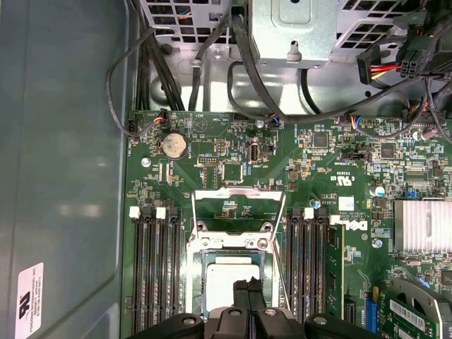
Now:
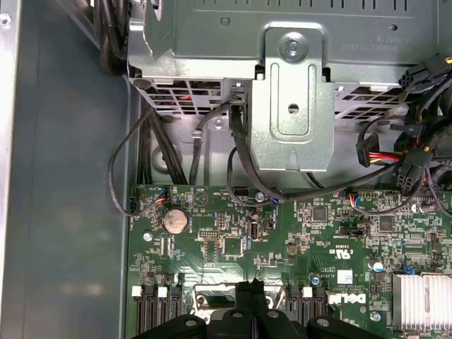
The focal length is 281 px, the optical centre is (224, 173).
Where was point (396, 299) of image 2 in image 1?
[398, 226]
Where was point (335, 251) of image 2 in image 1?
[336, 178]
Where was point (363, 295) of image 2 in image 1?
[365, 222]
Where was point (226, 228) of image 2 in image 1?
[225, 154]
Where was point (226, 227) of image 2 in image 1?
[225, 153]
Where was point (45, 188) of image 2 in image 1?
[41, 51]
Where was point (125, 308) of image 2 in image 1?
[122, 233]
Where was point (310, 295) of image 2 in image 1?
[311, 216]
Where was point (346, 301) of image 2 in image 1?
[347, 228]
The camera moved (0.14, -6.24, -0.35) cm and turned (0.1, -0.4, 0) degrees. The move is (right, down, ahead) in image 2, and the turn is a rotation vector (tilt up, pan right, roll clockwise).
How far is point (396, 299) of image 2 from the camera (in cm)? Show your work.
Match in image 1: (398, 226)
Lens distortion: small
Without the rotation = (398, 226) rotated by (-0.1, 0.4, 0) degrees = (401, 227)
Shift in y = 227 - 299 = -72 px
Pixels from centre = 227 - 173 = 54 px
Depth = (focal length · move down - pixels from centre · move ahead) / shift = (281 · (-6.24) - 54 · (-0.35)) / (-72) = (-1753.44 - (-18.9)) / (-72) = -1734.54 / (-72) = 24.1 cm
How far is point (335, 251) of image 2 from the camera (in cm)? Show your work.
Match in image 1: (336, 178)
Lens distortion: small
Without the rotation = (336, 178) rotated by (-0.1, 0.4, 0) degrees = (338, 179)
Shift in y = 179 - 251 = -72 px
Pixels from centre = 179 - 173 = 6 px
Depth = (focal length · move down - pixels from centre · move ahead) / shift = (281 · (-6.24) - 6 · (-0.35)) / (-72) = (-1753.44 - (-2.1)) / (-72) = -1751.34 / (-72) = 24.3 cm
